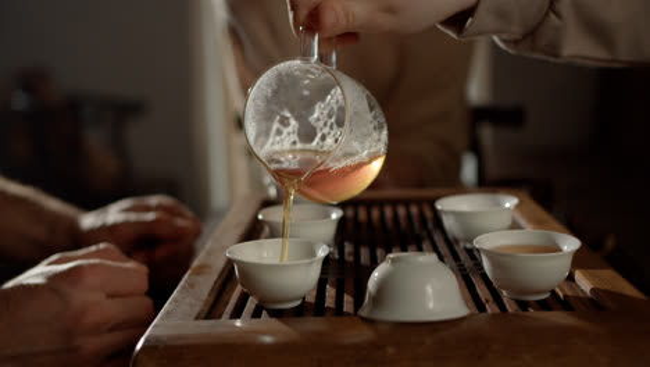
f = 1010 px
Prompt: width check, the small white tea cup at pixel (277, 273) vs 13 cm: is it wider
True or false?
Response: false

Prompt: How wide is the white ceramic cup at pixel (413, 291), so I know how far to open the claw, in cm? Just the number.
Response: 5.5

Prompt: Find the distance between the white ceramic cup at pixel (413, 291) and the camera. In cm, please. Just the number.
Response: 60.1

